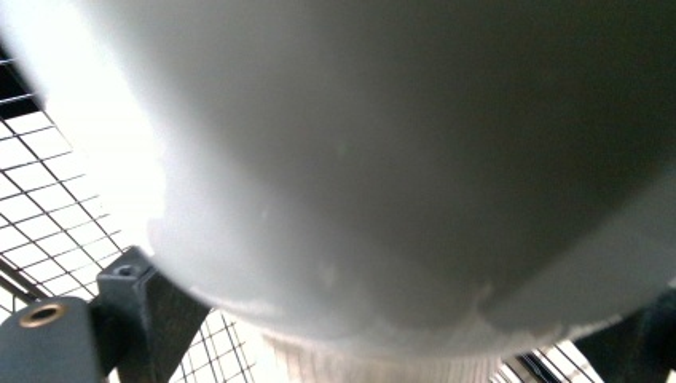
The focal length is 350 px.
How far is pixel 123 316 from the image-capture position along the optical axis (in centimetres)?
6.4

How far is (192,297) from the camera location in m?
0.078

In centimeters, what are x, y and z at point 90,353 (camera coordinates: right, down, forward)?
(-3.8, 2.5, 5.2)

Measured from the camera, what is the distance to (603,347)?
69 millimetres

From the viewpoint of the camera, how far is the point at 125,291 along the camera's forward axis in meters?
0.062

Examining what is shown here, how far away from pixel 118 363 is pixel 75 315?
0.042ft

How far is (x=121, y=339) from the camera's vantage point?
64mm

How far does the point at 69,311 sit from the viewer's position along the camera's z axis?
0.198ft

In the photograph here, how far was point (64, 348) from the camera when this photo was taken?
0.174 ft

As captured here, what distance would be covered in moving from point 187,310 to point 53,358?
27mm

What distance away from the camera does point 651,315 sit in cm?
6.1

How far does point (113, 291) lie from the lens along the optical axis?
0.063 meters

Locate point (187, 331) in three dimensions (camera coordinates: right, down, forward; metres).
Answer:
(-0.033, 0.031, 0.077)

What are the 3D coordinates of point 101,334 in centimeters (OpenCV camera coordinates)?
(-4.1, 2.5, 6.0)
